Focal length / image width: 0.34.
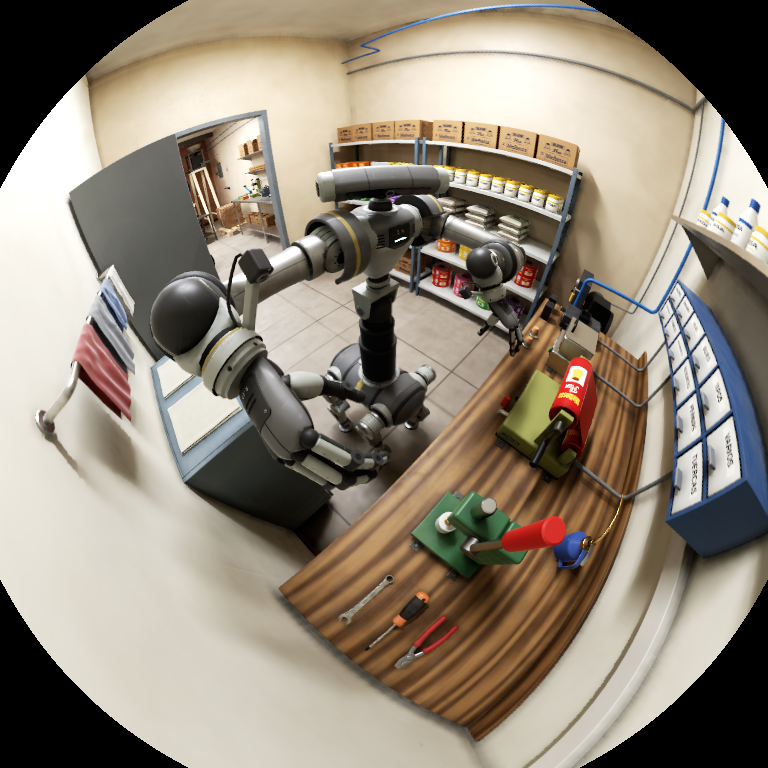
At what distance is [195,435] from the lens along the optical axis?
1.869ft

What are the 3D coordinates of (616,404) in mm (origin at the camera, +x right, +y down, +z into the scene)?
(933, 82, 745)

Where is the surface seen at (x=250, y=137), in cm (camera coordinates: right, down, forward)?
(-270.3, -499.1, 303.7)

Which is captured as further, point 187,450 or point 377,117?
point 377,117

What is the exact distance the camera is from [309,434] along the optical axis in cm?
17.2

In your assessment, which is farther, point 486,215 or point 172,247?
point 486,215

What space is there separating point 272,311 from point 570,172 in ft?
9.611

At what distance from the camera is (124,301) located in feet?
1.666

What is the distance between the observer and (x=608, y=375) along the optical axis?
0.836 metres

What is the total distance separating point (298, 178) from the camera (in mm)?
2088

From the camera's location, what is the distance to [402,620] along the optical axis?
40.1cm

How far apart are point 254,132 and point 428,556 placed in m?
6.370

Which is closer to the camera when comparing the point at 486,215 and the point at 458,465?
the point at 458,465

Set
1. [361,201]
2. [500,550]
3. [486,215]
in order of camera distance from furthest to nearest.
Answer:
[361,201]
[486,215]
[500,550]

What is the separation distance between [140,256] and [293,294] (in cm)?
223.5

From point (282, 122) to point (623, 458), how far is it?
3516mm

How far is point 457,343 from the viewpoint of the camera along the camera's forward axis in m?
2.198

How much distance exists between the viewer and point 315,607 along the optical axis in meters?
0.432

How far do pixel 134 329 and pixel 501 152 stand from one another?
7.652 ft

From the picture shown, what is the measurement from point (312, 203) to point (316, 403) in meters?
2.332

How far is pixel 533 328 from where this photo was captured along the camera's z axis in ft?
3.100

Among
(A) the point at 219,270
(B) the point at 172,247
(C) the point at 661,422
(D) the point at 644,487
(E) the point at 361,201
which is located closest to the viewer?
(D) the point at 644,487

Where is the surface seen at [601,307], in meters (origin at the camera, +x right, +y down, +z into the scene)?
(1.293, -0.455, 1.115)
